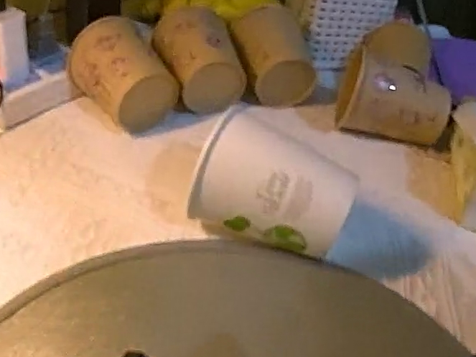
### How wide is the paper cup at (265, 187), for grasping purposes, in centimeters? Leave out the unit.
5.9

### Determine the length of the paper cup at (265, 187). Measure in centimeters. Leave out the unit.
8.2

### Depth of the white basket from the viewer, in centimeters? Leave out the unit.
38.9

